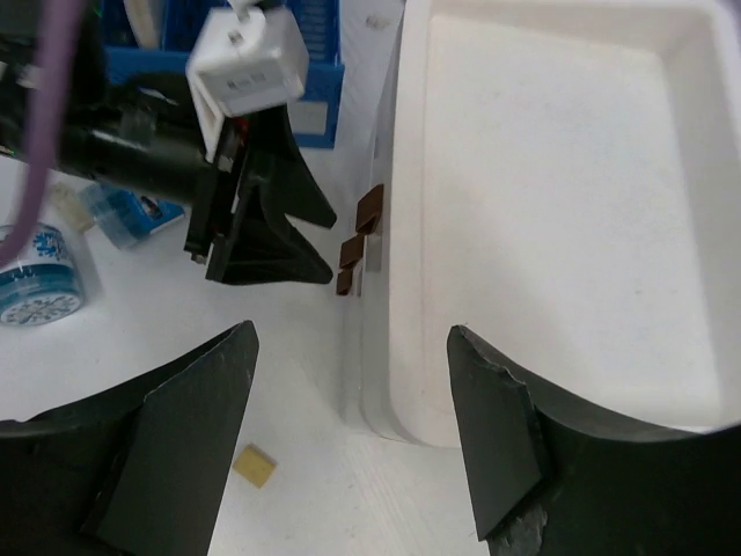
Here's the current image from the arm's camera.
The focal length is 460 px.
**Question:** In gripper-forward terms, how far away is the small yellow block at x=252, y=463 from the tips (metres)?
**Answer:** 0.049 m.

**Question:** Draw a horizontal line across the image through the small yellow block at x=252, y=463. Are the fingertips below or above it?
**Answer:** Above.

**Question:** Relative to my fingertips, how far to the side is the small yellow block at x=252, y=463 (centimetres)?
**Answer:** Left: 10.0 cm.

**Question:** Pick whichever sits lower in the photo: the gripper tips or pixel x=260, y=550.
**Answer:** Pixel x=260, y=550.

